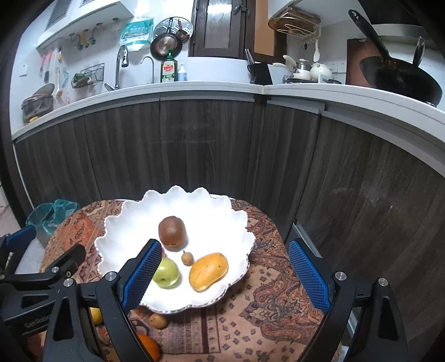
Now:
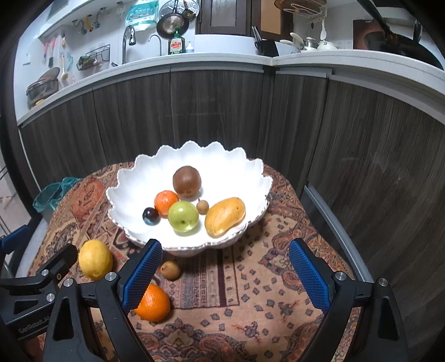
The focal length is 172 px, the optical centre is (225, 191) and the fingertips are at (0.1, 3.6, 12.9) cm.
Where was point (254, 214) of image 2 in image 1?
[235, 272]
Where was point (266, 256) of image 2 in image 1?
[247, 308]
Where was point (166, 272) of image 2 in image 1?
[154, 323]
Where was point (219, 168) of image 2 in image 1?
[204, 216]
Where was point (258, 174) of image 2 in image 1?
[242, 227]
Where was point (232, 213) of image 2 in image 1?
[214, 271]
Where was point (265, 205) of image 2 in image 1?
[246, 264]
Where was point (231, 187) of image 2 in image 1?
[215, 239]
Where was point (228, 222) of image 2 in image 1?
[210, 280]
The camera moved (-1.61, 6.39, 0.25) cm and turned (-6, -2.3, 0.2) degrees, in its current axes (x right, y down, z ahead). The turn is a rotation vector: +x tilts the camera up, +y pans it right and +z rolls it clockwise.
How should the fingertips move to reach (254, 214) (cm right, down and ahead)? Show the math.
Same point in image 1: (235, 272)
Lens distortion: too large to triangulate
Depth ≈ 25.1 cm
Right of the camera = (x - centre x) * depth / focal length = (254 - 225) * 25.1 / 172 = 4.2 cm
Down from the camera = (y - centre y) * depth / focal length = (214 - 191) * 25.1 / 172 = 3.4 cm
From the fingertips = (right, down, depth) - fingertips = (4.2, 3.4, 25.1) - (0.1, 3.6, 12.9) = (4.1, -0.2, 12.2) cm
Is that point where the fingertips would close? no
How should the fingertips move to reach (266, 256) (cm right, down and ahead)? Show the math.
Same point in image 1: (247, 308)
Lens distortion: too large to triangulate
Depth ≈ 23.4 cm
Right of the camera ≈ 6.1 cm
Down from the camera ≈ 9.4 cm
From the fingertips = (right, down, depth) - fingertips = (6.1, 9.4, 23.4) - (0.1, 3.6, 12.9) = (6.0, 5.8, 10.5) cm
Is that point where the fingertips would close? no
